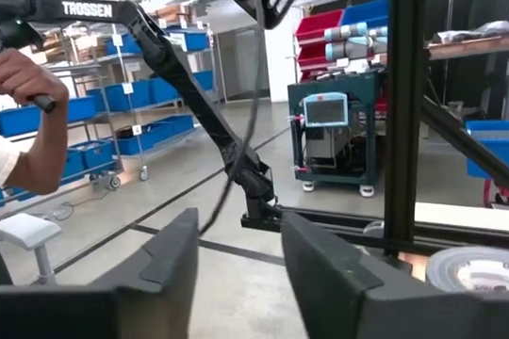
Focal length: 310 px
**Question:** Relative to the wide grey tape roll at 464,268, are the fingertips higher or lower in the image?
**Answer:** Higher.

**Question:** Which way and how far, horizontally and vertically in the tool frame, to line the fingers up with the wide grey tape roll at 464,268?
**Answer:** Right: 0.287m, down: 0.179m.

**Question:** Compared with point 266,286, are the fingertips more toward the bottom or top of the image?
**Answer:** Top.

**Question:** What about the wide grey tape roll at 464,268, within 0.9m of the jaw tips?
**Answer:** Yes.

